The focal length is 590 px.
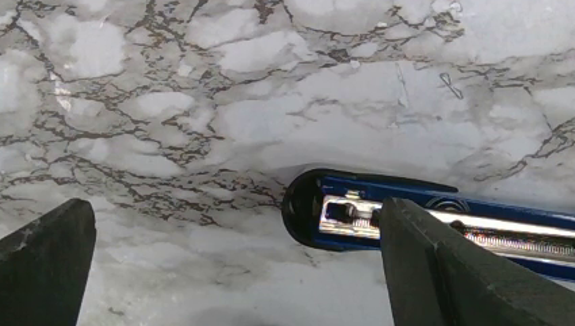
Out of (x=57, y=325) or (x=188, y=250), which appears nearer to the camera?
(x=57, y=325)

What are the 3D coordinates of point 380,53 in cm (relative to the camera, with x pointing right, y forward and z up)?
(3.5, 22.0, 4.1)

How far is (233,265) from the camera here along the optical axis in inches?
8.93

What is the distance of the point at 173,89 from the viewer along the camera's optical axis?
216mm

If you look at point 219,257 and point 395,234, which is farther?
point 219,257

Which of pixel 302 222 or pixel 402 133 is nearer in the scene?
pixel 302 222

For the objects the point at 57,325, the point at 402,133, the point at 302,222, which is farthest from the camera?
the point at 402,133

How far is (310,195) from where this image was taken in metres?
0.200

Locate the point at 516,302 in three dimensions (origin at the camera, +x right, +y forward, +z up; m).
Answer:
(0.032, 0.084, -0.019)

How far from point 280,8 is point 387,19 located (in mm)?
40

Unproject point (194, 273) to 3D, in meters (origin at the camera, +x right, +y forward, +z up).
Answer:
(-0.036, 0.226, -0.042)

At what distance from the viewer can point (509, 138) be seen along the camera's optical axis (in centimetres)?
22.8

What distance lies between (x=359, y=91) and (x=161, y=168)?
0.080 metres

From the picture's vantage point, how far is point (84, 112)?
215 millimetres

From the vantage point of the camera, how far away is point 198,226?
0.734ft

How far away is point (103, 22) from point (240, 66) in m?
0.053

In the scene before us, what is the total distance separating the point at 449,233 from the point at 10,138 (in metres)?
0.168

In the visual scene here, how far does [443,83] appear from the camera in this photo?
22.3 cm

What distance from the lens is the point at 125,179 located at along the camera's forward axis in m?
0.219

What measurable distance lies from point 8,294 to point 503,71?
19.0 cm

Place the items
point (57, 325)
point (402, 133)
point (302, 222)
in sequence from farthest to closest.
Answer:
1. point (402, 133)
2. point (302, 222)
3. point (57, 325)

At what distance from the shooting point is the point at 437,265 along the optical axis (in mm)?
104

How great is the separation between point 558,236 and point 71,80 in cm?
18.3
